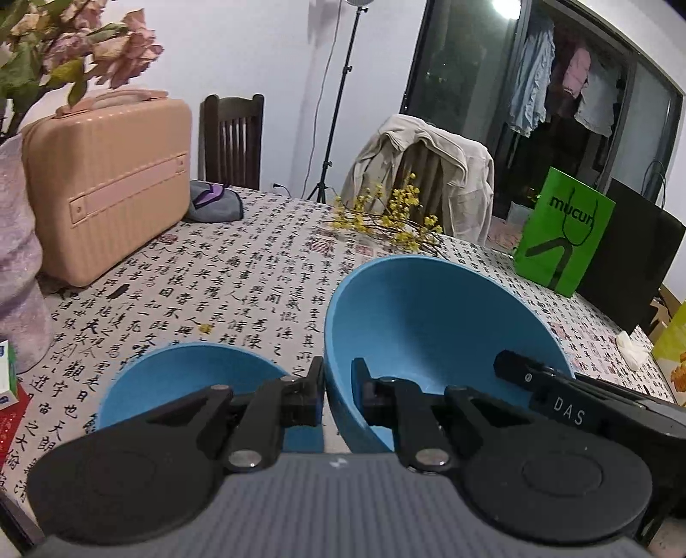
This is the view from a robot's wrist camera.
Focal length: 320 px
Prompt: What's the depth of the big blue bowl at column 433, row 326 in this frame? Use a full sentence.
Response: Seen from the camera, the big blue bowl at column 433, row 326 lies at a depth of 21.4 centimeters.

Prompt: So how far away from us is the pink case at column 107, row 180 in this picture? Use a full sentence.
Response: The depth of the pink case at column 107, row 180 is 33.2 centimeters.

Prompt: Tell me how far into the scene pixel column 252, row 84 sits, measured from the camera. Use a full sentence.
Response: Along the camera's viewing axis, pixel column 252, row 84 is 102.5 centimeters out.

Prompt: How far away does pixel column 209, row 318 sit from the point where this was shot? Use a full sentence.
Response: The distance from the camera to pixel column 209, row 318 is 38.3 centimeters.

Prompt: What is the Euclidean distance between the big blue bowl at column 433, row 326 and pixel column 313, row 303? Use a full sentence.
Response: The direct distance between the big blue bowl at column 433, row 326 and pixel column 313, row 303 works out to 26.3 centimeters.

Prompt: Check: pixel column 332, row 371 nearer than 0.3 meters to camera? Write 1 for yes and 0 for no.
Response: 1

